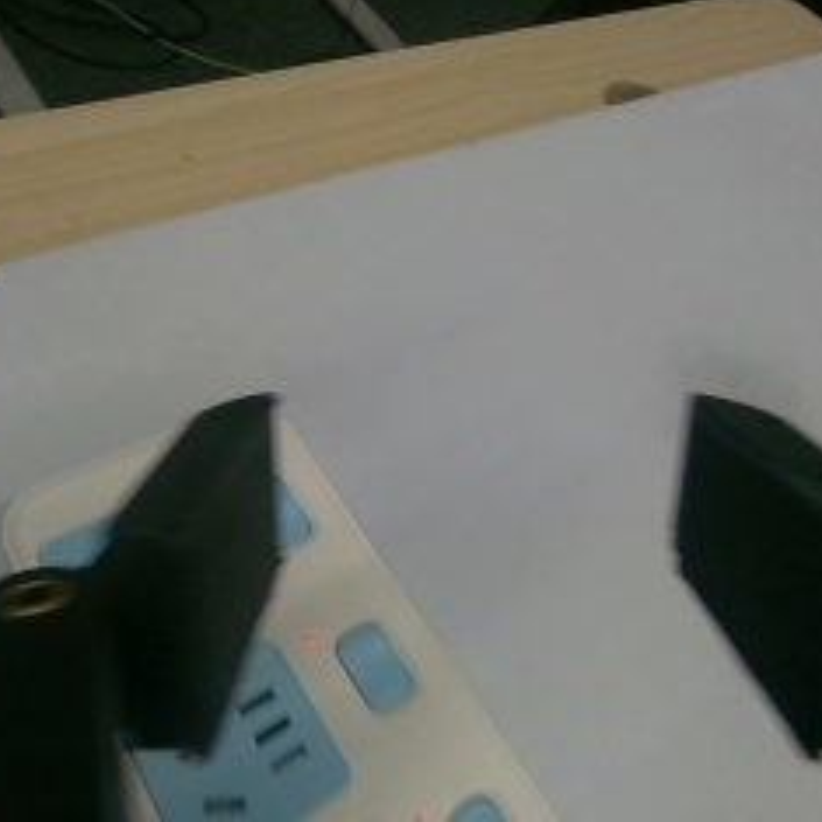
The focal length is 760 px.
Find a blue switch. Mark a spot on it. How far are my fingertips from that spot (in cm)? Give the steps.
Where the fingertips would meet: pixel (477, 453), depth ≈ 11.4 cm
Blue switch: pixel (369, 655), depth ≈ 16.5 cm
Ahead = object depth - fingertip depth = 16.5 - 11.4 = 5.1 cm
Right of the fingertips ≈ -1.9 cm
Down from the fingertips ≈ 4.7 cm
Distance = √(ahead² + right² + down²) = √(5.1² + (-1.9)² + 4.7²) = 7.2 cm
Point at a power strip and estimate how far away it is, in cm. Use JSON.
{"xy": [358, 739], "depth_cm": 15.6}
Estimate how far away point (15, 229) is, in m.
0.270
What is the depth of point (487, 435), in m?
0.244
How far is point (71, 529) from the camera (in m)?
0.165
